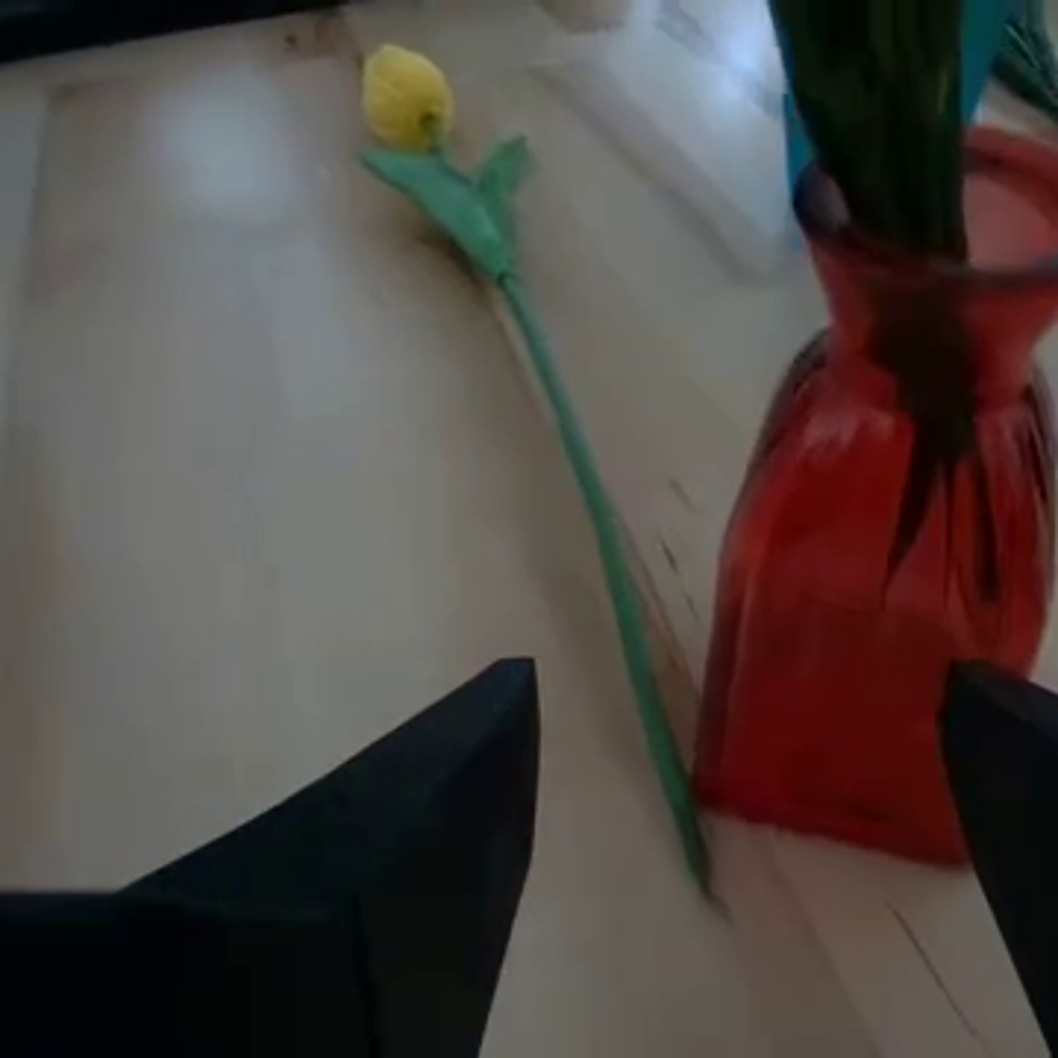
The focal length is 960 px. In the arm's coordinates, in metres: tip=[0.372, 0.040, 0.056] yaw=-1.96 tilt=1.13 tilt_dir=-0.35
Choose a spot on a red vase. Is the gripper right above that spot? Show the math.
Red vase: pixel (886, 592)
Where the gripper would land: (756, 932)
Error right in the picture ≈ 0.018 m
Error up in the picture ≈ 0.022 m
Picture right, in the arm's axes = (cos(yaw), sin(yaw)) = (cos(-1.96), sin(-1.96)) = (-0.379, -0.925)
Picture up, in the arm's axes = (-sin(yaw), cos(yaw)) = (0.925, -0.379)
Move = error right * picture right + error up * picture up = 0.018 * (-0.379, -0.925) + 0.022 * (0.925, -0.379) = (0.014, -0.025) m
New position = tip + move = (0.372, 0.040) + (0.014, -0.025) = (0.386, 0.015) m
Length of the move = sqrt(0.014^2 + (-0.025)^2) = 0.029 m
Lined up (within 0.02 m)? 0.029 >= 0.02, so no
